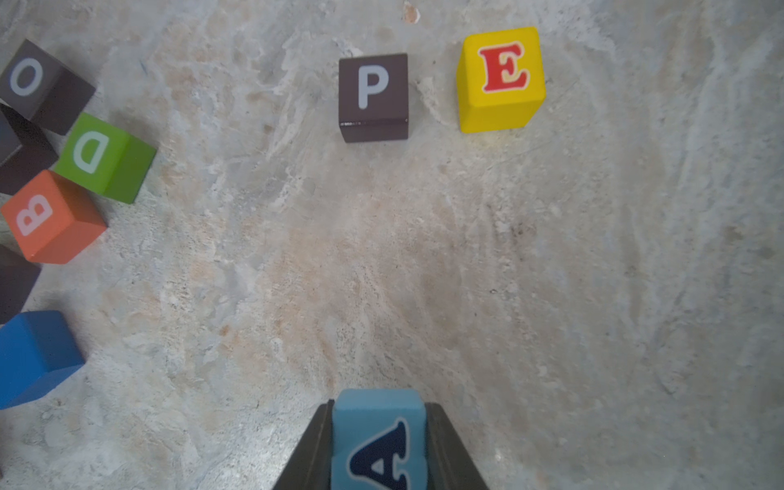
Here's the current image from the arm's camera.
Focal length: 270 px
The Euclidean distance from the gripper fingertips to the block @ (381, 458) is fourteen millimetres.
